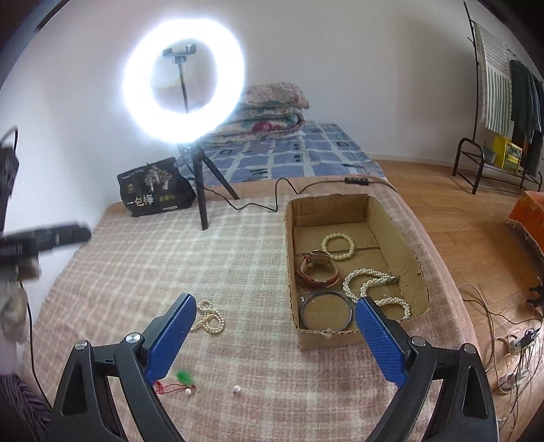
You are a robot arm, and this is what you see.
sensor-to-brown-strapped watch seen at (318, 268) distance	0.324 m
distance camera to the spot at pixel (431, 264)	0.277 m
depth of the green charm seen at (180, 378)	0.209 m
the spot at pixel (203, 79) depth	1.213 m
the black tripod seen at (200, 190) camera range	0.450 m
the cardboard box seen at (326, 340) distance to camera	0.202 m
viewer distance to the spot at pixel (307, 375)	0.206 m
